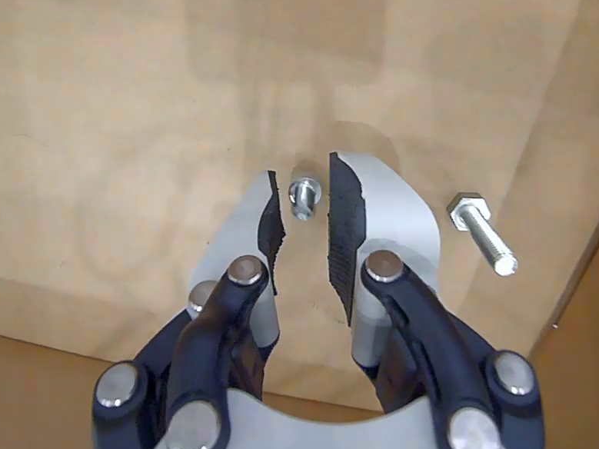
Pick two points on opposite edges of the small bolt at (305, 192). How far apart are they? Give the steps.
Real size ≈ 1.6 cm
Opposite edges: (305, 175), (305, 220)
Size in the image = 220 - 175 = 45 px
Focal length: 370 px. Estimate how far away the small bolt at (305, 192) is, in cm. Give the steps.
Distance = focal length × real size / size in the image = 370 × 1.6 / 45 = 13.2 cm
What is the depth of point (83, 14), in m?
0.12
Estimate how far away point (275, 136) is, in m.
0.14
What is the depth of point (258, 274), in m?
0.09
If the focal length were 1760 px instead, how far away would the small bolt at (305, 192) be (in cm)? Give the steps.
Distance = focal length × real size / size in the image = 1760 × 1.6 / 45 = 62.6 cm
